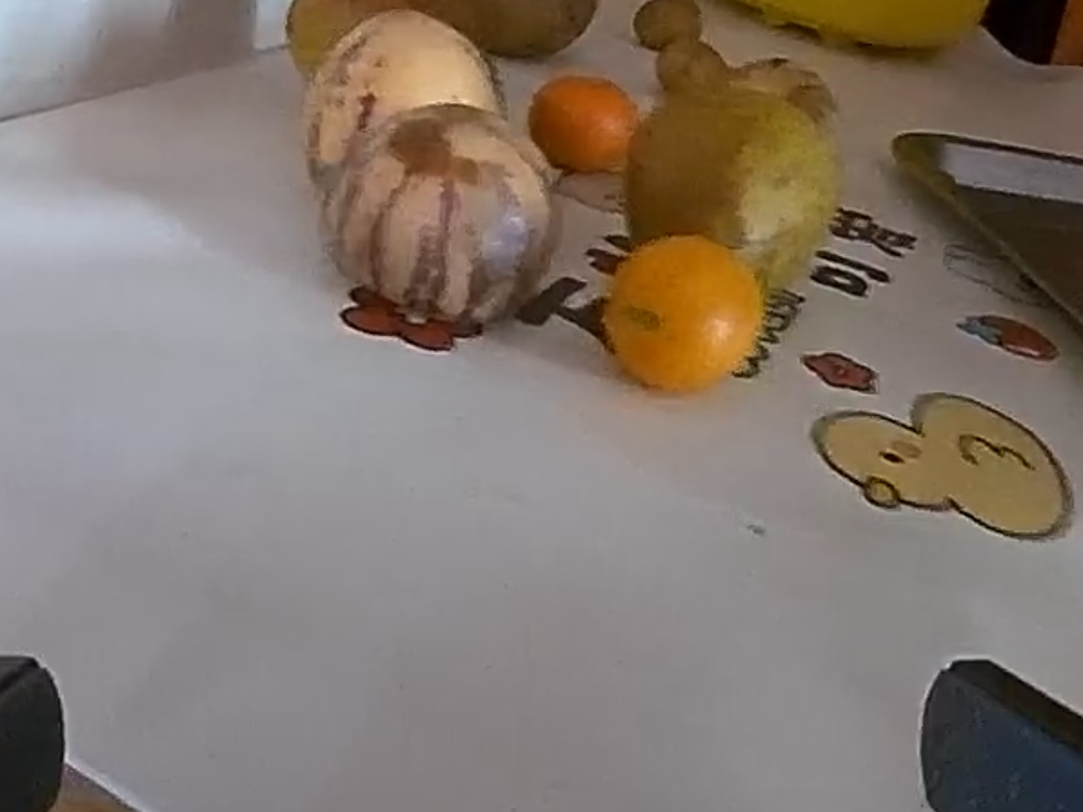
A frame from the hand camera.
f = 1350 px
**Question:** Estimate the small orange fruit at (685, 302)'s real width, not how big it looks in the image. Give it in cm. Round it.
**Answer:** Roughly 3 cm.

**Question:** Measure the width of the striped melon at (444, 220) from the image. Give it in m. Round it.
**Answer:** Roughly 0.05 m.

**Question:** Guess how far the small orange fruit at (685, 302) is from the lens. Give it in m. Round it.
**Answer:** Roughly 0.28 m.

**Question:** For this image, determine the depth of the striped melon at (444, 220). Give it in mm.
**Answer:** Roughly 281 mm.

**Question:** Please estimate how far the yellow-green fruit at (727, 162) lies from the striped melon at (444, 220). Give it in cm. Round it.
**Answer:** Roughly 7 cm.

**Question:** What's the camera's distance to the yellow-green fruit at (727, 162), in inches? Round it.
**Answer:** Roughly 12 in.

